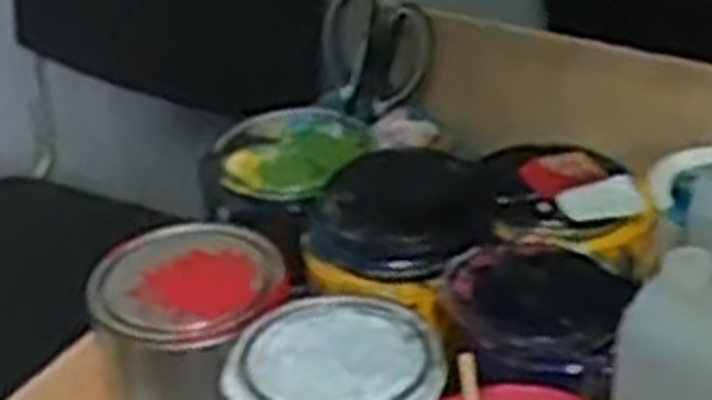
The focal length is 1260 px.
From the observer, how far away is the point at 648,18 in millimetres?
956

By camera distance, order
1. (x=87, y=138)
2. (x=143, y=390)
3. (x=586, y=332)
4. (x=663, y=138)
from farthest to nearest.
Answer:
(x=87, y=138)
(x=663, y=138)
(x=143, y=390)
(x=586, y=332)

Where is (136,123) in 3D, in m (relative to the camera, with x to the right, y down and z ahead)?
(-0.202, -0.070, 1.202)

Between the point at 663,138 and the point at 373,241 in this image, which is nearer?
the point at 373,241

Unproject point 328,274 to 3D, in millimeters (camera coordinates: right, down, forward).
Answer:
(-16, 42, 721)

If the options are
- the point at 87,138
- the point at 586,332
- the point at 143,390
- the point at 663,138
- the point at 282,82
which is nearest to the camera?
the point at 586,332

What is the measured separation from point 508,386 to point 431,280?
109 millimetres

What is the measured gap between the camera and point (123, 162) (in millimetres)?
1225

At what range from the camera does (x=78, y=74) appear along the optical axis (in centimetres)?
120.9

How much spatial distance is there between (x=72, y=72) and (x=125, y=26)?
11.4 cm

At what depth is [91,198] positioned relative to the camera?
125.9cm

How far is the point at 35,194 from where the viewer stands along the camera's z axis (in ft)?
4.16

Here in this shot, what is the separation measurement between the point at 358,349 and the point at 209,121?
53.4 cm

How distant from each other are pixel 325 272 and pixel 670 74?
27.7cm

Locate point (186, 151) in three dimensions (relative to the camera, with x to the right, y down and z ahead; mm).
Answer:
(-153, -44, 1175)

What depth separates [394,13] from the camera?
0.90 metres

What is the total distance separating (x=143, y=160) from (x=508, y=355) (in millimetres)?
639

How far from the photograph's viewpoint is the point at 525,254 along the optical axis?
27.94 inches

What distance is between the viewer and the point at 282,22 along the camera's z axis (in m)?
1.04

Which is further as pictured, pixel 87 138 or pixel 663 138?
pixel 87 138

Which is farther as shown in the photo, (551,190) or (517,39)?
(517,39)

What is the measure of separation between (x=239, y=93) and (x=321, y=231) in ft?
1.35

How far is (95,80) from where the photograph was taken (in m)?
1.20
